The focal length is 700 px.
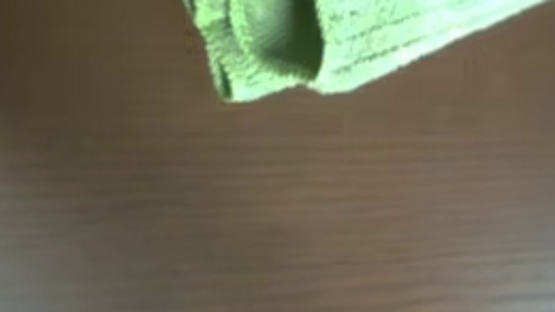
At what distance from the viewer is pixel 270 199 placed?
255 millimetres

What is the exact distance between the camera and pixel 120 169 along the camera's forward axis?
225 mm

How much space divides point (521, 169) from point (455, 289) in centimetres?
6.0

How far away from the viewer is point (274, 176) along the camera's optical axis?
255 millimetres

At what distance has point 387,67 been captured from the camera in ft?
0.727

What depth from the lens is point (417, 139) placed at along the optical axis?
0.940ft

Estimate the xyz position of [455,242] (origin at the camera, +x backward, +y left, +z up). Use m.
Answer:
(-0.304, -0.073, -0.035)

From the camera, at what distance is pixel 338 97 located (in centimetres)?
26.4

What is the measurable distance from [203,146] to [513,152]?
5.81 inches

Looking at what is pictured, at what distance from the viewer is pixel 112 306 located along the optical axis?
229mm

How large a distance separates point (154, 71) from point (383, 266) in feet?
0.406

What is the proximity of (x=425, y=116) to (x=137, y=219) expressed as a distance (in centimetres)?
12.6

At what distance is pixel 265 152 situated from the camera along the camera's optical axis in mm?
252

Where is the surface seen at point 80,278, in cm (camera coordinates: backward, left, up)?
(-22.2, 6.5, -4.0)

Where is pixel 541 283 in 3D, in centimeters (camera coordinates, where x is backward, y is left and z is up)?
(-33.4, -11.7, -5.6)

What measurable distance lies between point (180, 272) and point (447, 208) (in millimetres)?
120

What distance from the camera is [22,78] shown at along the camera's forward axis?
8.04 inches

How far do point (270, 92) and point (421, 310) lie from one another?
126 mm
